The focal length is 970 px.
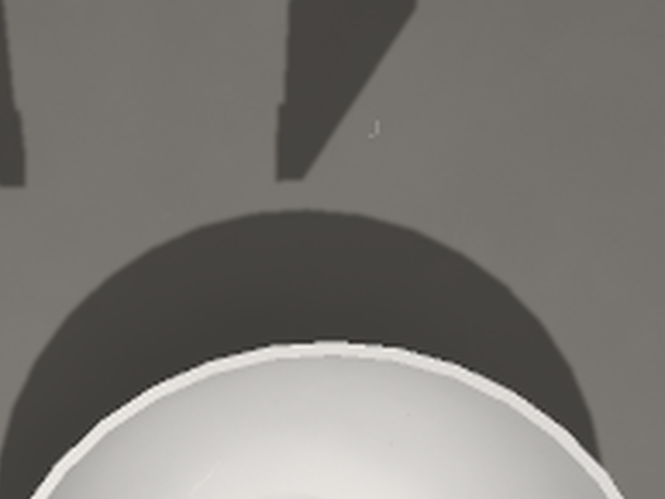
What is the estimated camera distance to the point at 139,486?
0.267m

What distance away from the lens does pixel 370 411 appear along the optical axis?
0.896 feet

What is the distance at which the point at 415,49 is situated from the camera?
29.7 centimetres

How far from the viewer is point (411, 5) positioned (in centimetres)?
29.6

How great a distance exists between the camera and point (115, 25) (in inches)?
11.00

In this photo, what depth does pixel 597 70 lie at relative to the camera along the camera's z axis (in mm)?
308
